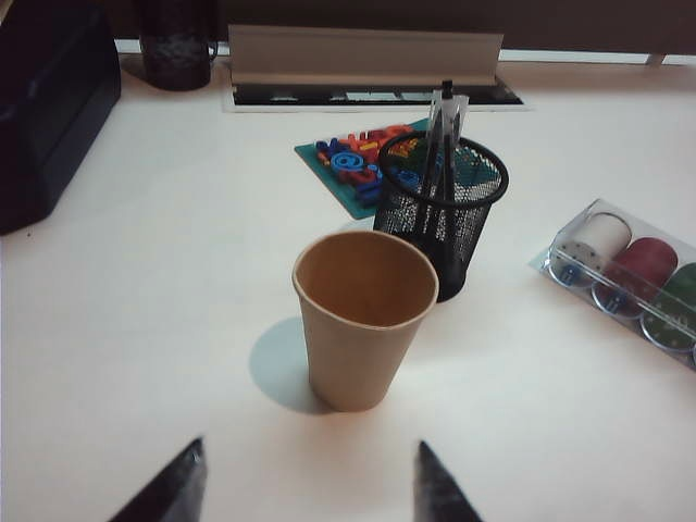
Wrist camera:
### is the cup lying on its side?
no, it's upright

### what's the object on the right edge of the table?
clear case of poker chips

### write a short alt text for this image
A plain paper cup stands on a white table among assorted tabletop items, seen from above a gripper.

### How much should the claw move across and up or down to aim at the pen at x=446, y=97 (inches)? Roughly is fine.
3 inches right, 1 inch up

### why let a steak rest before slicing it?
Resting helps the meat hold on to its juices, so less runs out when you cut it.

